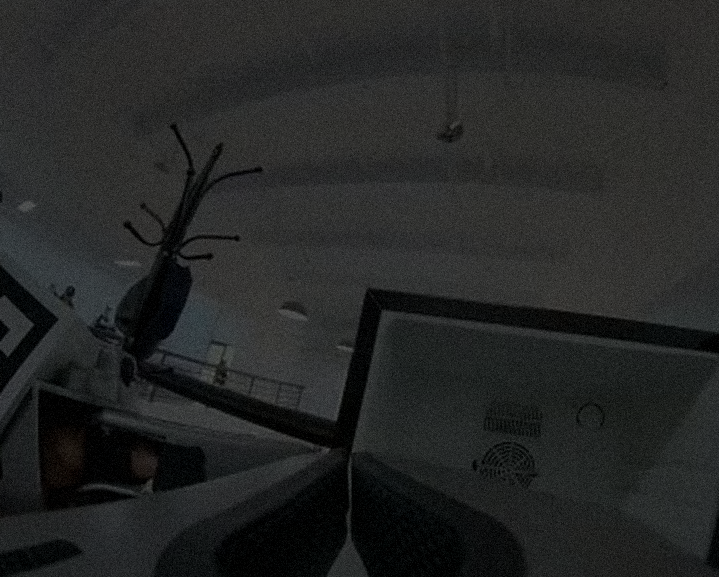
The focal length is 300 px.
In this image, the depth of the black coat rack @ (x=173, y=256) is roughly 0.84 meters.
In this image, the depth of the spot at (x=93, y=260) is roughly 5.41 meters.
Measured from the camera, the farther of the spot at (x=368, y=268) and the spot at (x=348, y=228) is the spot at (x=368, y=268).
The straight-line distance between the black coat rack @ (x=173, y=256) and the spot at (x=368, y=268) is 5.34 meters.
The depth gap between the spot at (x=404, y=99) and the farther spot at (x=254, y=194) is 1.92 meters.
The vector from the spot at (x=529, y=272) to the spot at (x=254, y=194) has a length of 4.92 meters.
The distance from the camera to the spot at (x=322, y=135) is 3.56 meters.
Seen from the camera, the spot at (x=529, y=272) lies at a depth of 4.98 meters.
